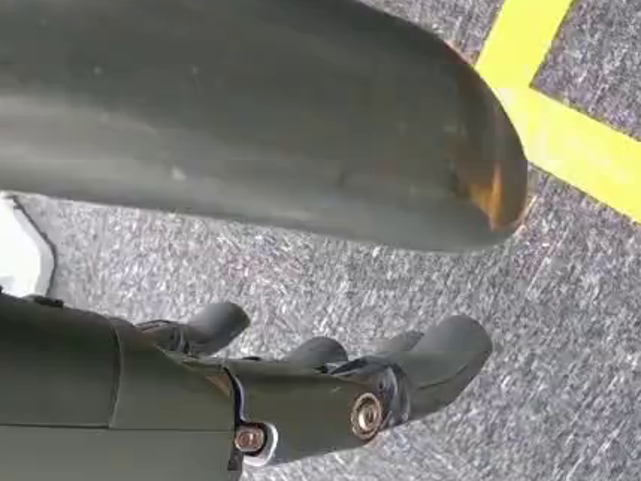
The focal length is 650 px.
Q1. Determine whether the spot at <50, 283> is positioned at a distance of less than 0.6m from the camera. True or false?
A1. false

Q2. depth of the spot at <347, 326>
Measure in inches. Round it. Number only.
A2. 33

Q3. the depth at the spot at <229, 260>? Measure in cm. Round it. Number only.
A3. 96

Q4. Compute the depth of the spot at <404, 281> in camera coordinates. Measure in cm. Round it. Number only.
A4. 78

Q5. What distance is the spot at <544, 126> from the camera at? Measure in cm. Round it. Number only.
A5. 64

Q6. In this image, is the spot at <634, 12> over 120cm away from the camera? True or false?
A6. false

